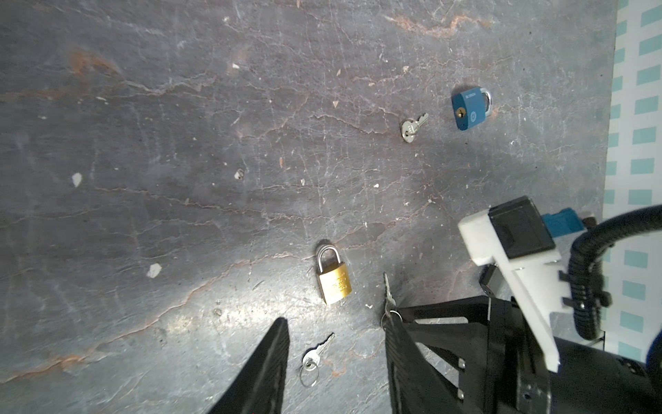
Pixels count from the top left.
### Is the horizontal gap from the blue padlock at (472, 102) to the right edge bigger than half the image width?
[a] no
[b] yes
a

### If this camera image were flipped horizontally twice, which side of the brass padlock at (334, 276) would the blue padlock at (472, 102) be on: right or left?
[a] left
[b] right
b

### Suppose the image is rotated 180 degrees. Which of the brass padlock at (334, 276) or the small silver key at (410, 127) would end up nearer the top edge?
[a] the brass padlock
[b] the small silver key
a

